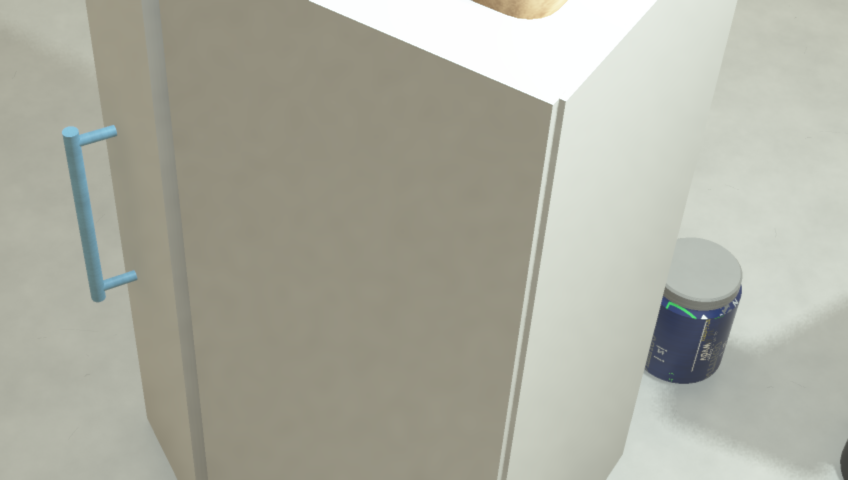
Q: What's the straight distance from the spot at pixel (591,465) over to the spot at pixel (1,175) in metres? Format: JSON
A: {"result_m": 0.69}
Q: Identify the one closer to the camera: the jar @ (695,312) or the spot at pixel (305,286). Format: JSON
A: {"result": "spot at pixel (305,286)"}
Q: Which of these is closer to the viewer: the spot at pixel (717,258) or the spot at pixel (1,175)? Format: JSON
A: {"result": "spot at pixel (717,258)"}
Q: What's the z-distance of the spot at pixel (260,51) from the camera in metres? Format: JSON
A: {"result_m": 0.75}
